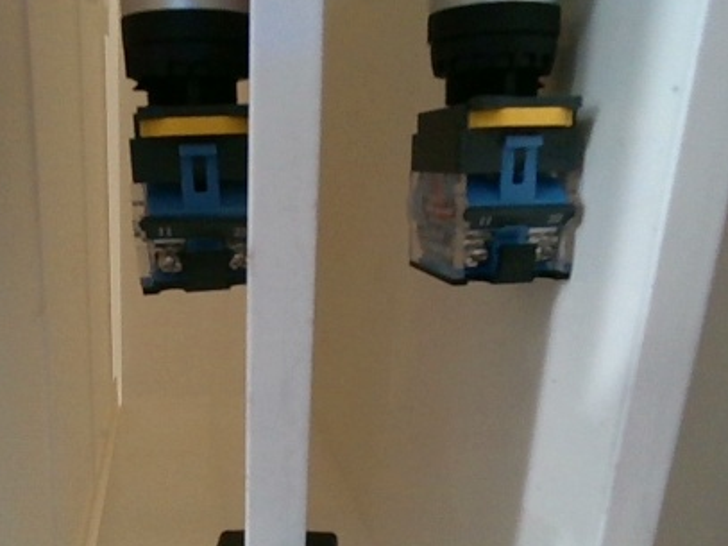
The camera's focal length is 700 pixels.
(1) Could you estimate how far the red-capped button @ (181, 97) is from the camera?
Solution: approximately 15.3 centimetres
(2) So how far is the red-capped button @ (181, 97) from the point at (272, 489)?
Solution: approximately 8.6 centimetres
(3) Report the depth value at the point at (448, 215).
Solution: approximately 16.0 centimetres
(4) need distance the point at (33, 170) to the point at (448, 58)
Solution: approximately 11.0 centimetres
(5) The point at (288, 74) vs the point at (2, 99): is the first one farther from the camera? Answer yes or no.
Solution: no
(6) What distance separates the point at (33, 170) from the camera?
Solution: approximately 18.1 centimetres
